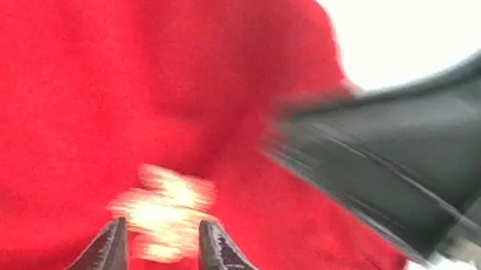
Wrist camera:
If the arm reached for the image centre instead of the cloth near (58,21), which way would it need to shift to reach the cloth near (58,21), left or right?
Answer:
left
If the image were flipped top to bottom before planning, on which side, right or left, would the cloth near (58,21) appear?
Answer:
left
